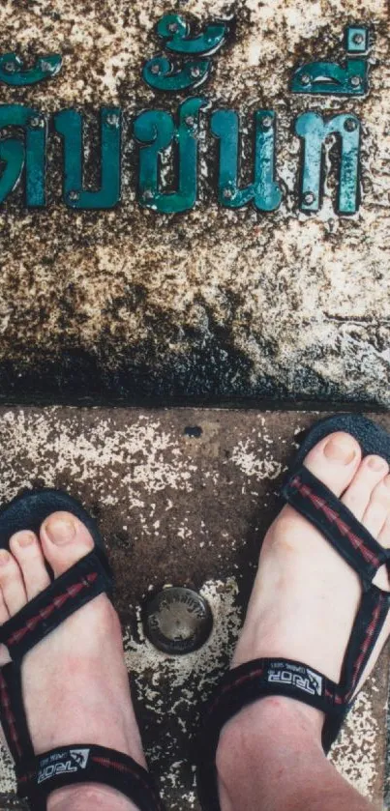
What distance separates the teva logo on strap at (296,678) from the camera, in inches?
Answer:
32.9
